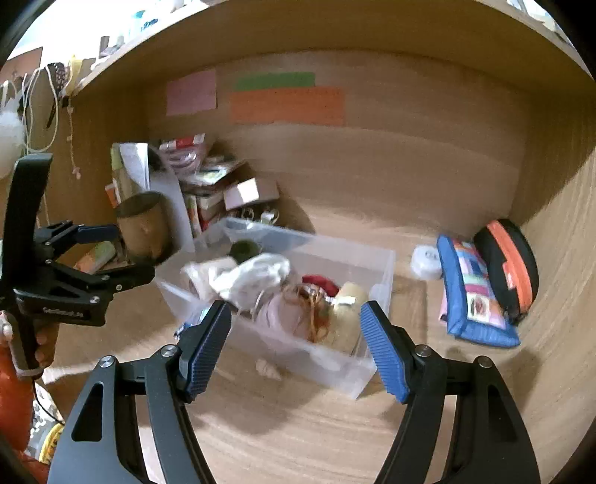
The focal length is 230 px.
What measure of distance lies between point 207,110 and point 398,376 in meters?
0.484

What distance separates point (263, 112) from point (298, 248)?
242 mm

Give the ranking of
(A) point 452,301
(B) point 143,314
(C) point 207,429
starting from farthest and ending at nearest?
(B) point 143,314
(A) point 452,301
(C) point 207,429

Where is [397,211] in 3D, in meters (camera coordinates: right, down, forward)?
(0.172, -0.060, 0.356)

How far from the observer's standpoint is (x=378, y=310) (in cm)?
10.0

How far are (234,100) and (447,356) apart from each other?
1.696 ft

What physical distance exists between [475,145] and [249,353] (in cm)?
42.7

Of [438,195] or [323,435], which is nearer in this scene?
[323,435]

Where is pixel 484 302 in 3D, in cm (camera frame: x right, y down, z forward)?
(23.2, 6.8, 20.3)

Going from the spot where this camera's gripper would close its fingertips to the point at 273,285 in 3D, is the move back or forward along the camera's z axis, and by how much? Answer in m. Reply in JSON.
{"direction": "forward", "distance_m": 0.106}

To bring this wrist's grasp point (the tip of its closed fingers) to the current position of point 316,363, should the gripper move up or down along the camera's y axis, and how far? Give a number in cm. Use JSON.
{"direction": "down", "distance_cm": 6.2}

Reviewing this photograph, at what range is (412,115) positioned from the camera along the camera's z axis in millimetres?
266

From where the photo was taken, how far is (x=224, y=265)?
0.273m

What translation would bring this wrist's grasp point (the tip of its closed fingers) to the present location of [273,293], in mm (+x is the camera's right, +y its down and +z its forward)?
(-23, 12, 105)

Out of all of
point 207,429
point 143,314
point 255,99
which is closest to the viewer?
point 207,429

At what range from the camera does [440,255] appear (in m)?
0.318

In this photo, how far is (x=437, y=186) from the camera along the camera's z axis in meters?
0.307

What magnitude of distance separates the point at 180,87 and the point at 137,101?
0.441ft

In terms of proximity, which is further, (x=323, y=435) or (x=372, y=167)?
(x=372, y=167)

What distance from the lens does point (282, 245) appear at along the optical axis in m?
0.332

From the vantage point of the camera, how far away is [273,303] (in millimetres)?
218

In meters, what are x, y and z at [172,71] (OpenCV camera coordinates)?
(-0.243, -0.350, 0.306)

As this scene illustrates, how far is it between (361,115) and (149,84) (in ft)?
1.589

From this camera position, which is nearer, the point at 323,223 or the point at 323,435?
the point at 323,435

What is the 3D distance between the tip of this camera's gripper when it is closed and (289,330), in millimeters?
89

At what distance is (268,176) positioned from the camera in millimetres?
408

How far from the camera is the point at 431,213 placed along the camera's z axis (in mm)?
332
